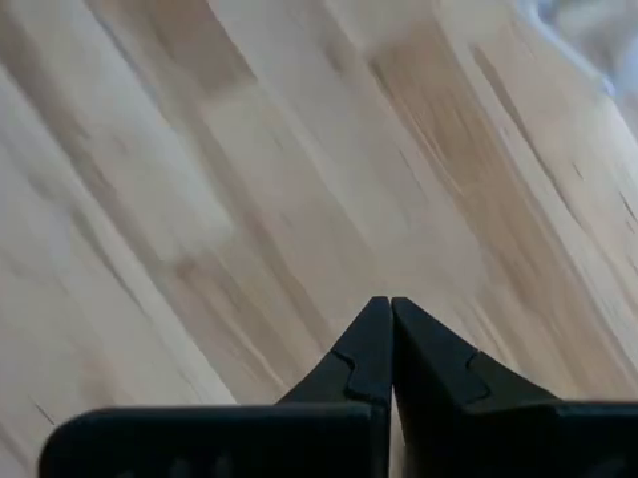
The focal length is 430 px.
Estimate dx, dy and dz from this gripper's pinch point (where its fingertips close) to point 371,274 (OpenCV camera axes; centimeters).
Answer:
(0.5, -0.3, 8.6)

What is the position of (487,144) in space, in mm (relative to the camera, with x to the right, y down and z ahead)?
(77, -43, 192)

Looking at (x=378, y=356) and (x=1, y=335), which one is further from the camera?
(x=1, y=335)

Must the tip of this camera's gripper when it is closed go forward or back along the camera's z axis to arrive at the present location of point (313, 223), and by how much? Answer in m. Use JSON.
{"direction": "forward", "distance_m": 0.086}

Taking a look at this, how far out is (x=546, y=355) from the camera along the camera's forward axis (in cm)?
19.4

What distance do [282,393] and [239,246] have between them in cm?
6.9

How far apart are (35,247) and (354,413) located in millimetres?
203

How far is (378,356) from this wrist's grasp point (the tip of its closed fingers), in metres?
0.04

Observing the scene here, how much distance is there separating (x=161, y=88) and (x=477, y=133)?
0.465ft

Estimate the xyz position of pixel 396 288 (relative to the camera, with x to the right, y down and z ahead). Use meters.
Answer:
(0.035, 0.023, 0.194)

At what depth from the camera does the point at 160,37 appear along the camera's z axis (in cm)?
19.2

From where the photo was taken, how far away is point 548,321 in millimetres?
193

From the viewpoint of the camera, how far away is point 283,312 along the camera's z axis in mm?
195

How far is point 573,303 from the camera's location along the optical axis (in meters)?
0.19

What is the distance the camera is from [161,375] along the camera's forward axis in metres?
0.20

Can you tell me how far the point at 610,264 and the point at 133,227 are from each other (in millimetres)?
219

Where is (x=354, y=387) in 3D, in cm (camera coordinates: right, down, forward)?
(0.5, 2.1, 6.2)

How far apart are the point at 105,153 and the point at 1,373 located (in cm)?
10.5

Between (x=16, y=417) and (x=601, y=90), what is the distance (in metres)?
0.30

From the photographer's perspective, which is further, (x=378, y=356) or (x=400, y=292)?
(x=400, y=292)

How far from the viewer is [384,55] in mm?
191

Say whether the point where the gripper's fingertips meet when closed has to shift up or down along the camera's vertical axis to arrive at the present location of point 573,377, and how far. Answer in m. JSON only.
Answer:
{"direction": "down", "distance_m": 0.047}

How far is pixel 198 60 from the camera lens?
0.19 m

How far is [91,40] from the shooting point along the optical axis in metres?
0.19
